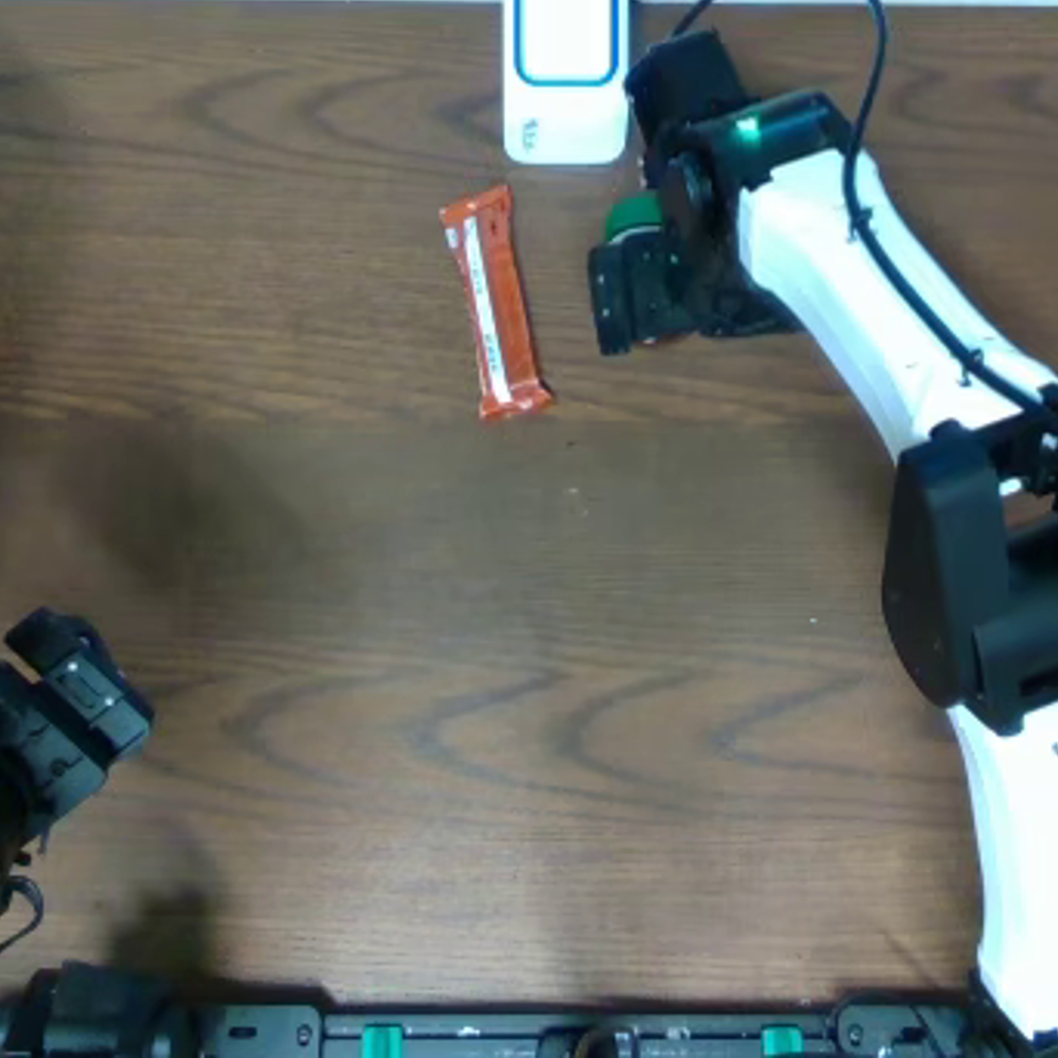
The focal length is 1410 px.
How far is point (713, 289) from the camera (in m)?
0.799
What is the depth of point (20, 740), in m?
0.554
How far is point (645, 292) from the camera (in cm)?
85.4
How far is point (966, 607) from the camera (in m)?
0.556
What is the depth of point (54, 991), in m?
0.701
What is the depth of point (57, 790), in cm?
56.3
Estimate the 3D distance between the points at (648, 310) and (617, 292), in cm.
3.2
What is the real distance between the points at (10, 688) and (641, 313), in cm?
44.9
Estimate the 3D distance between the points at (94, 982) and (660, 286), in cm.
49.9
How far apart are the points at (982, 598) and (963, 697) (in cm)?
4.6
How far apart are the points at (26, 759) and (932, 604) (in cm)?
36.6
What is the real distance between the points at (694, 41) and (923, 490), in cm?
32.5
